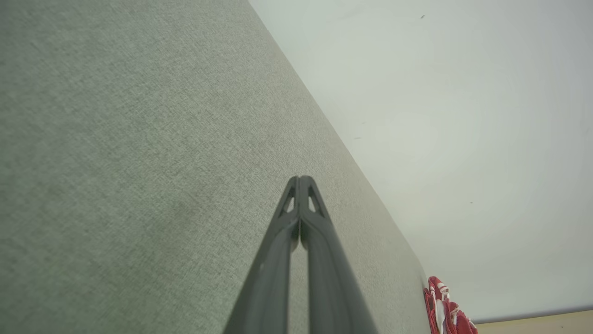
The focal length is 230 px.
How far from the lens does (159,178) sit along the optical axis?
14.9 cm

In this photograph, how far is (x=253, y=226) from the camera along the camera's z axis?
197 millimetres

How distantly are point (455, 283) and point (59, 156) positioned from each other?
1.176 m

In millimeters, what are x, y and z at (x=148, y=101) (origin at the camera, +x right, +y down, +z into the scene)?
(-110, -55, 161)

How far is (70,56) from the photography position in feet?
0.425

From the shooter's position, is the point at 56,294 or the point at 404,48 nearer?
the point at 56,294

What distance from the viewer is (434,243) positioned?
2.620 ft

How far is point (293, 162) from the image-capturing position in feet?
0.955

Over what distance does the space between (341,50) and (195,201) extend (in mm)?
515

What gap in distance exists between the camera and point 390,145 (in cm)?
63.5

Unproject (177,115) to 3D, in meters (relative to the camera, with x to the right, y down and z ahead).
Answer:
(-0.096, -0.049, 0.176)

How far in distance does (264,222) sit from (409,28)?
1.769 ft

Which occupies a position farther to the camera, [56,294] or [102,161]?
[102,161]

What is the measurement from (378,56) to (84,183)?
0.586 meters

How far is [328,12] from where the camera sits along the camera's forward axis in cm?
48.8

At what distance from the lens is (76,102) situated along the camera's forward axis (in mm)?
125

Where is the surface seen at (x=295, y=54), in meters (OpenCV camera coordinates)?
(-0.005, -0.298, 0.543)

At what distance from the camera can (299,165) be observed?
11.79 inches

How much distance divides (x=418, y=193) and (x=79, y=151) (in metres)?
0.775

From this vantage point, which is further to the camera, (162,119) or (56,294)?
(162,119)

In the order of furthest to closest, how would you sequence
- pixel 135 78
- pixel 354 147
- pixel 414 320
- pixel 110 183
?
pixel 354 147
pixel 414 320
pixel 135 78
pixel 110 183

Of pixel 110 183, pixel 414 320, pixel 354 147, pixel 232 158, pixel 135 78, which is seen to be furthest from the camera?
pixel 354 147
